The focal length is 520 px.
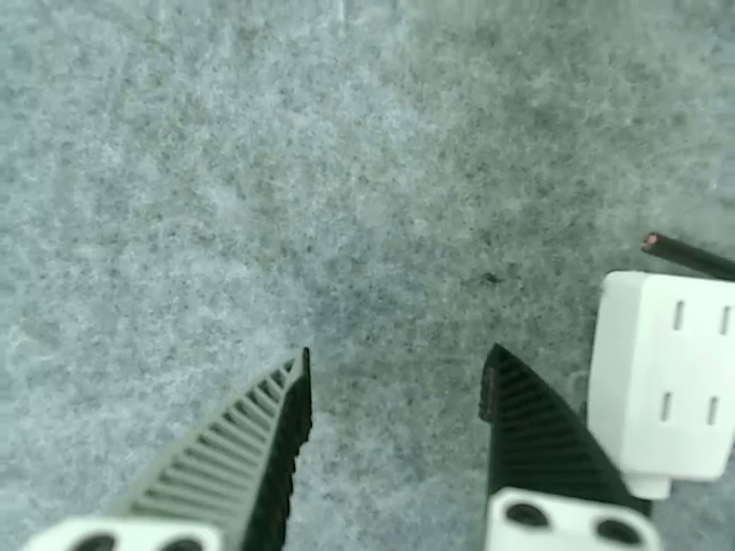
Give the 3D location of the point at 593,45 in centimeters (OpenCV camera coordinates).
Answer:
(5.8, -5.8, 13.2)

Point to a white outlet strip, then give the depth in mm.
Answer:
(666, 380), 121 mm

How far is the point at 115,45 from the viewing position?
0.403 ft

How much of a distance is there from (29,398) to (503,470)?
116 mm

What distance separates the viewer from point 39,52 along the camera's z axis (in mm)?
122

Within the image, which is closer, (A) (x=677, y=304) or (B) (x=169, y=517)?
(B) (x=169, y=517)

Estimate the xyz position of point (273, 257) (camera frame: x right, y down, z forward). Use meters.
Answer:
(-0.023, -0.005, 0.132)

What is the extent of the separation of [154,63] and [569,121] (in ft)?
0.339

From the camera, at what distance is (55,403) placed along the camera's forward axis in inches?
5.17

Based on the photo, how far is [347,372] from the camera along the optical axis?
13.7 cm

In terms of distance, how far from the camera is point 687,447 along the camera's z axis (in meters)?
0.124

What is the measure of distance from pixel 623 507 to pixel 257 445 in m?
0.059

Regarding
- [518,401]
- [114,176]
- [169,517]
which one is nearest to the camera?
[169,517]

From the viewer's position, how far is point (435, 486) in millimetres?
142

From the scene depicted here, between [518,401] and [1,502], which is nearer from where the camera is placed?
[518,401]

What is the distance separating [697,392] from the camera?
12.2cm

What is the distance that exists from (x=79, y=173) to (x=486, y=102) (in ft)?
0.333

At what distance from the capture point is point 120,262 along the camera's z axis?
129 millimetres
